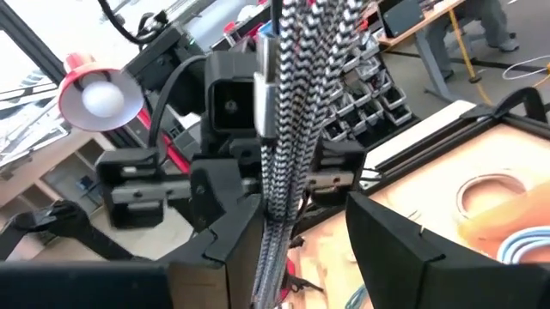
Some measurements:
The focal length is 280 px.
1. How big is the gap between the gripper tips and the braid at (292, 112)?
The braid at (292, 112) is 0.042 metres away.
